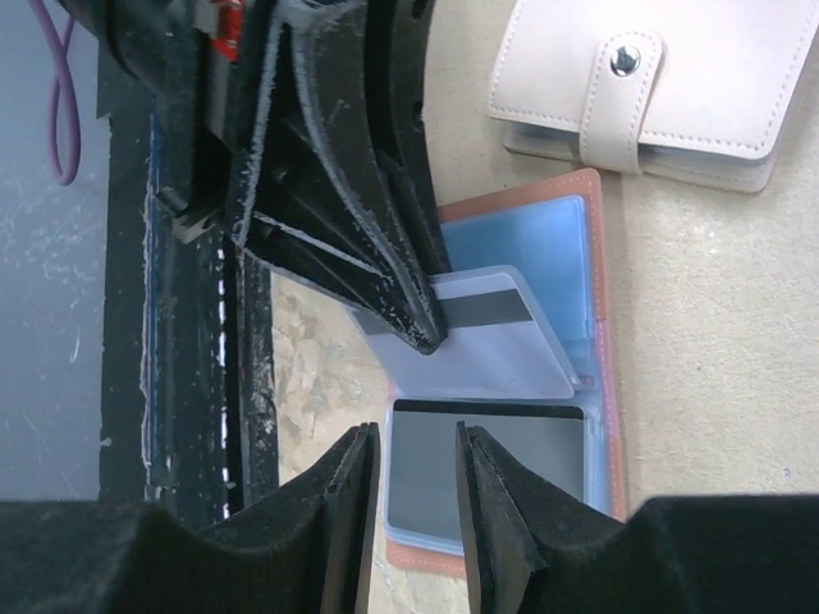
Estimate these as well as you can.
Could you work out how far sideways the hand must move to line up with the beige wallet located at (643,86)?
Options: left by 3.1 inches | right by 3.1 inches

right by 3.1 inches

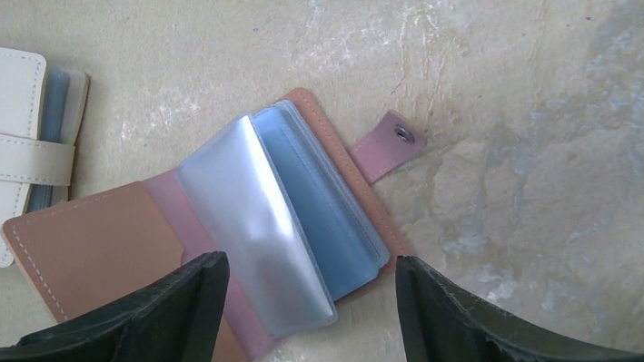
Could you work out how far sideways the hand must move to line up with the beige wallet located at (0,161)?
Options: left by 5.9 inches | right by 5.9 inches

left by 5.9 inches

